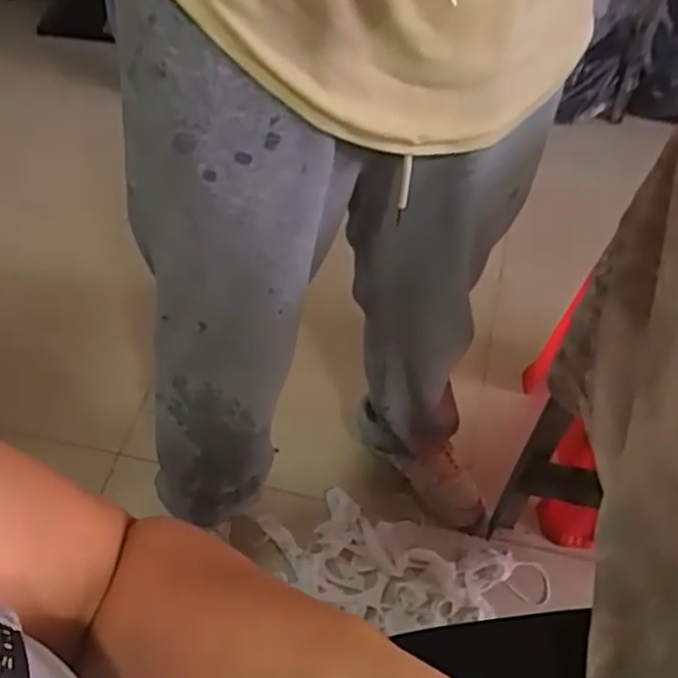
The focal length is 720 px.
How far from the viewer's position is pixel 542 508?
121.2 centimetres

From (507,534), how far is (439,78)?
2.822 ft

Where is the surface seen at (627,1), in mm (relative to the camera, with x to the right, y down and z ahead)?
(718, -833, 2142)

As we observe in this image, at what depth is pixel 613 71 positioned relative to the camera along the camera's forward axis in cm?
216.7

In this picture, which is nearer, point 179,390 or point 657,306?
point 657,306

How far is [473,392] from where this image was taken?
1399mm

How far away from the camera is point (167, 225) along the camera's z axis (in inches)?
24.35

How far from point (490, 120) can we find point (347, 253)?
0.535 meters

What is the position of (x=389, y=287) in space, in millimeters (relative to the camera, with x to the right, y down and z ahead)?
(48, -48, 790)

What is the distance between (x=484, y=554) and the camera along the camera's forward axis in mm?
1180

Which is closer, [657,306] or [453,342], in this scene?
[657,306]

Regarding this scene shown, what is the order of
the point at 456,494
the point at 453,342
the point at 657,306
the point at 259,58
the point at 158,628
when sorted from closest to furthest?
the point at 158,628
the point at 259,58
the point at 657,306
the point at 453,342
the point at 456,494

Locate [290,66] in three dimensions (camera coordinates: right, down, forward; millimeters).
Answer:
(-36, -172, 507)

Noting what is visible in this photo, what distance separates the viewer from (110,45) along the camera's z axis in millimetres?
2292

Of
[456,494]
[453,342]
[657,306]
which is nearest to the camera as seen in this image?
[657,306]

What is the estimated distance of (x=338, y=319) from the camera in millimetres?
1215

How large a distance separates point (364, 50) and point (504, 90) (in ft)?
0.436

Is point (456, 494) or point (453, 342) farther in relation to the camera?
point (456, 494)

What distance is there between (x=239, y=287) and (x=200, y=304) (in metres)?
0.060

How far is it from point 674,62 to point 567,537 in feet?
5.266

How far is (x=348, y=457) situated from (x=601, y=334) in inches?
26.34

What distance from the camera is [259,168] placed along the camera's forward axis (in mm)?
562

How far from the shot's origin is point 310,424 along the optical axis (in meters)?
1.337
